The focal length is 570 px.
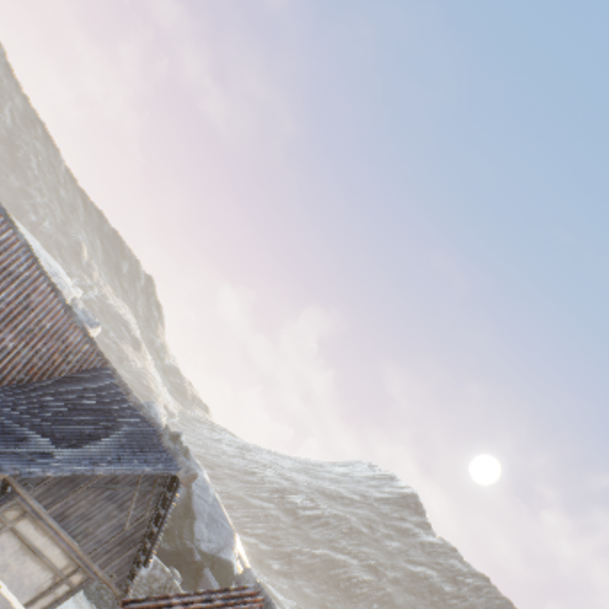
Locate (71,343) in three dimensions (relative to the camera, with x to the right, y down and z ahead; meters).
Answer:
(-7.10, 1.35, 17.47)

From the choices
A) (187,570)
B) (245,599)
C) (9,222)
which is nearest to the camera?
(245,599)

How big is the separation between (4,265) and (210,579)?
18.7 metres

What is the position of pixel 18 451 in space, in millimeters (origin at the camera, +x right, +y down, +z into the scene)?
(-5946, 3143, 11544)

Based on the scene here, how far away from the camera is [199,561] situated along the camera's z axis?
27.5m

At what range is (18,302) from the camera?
16084mm

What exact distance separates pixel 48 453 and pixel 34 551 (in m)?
2.15

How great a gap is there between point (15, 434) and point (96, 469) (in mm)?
2252

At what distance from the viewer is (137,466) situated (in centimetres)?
1217

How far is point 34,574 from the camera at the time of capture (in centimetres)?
1175

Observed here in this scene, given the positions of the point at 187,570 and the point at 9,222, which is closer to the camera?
the point at 9,222

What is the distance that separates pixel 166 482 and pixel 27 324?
6613mm

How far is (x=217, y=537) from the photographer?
98.4 ft

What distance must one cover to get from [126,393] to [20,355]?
297 centimetres

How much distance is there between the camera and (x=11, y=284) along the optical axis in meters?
15.9

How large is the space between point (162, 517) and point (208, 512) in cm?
1969

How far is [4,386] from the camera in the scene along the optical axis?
48.7ft

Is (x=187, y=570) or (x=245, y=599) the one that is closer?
(x=245, y=599)

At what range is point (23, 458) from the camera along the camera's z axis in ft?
37.0

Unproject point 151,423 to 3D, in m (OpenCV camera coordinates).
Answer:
(-3.99, 3.21, 14.59)

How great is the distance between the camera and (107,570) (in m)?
12.6

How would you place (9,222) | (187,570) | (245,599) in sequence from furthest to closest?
1. (187,570)
2. (9,222)
3. (245,599)
